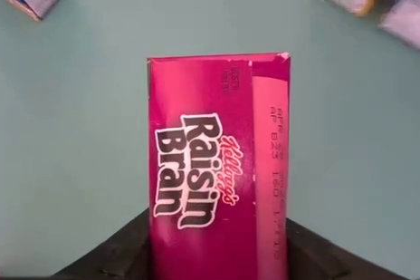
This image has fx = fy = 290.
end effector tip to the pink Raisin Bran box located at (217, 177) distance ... 4cm
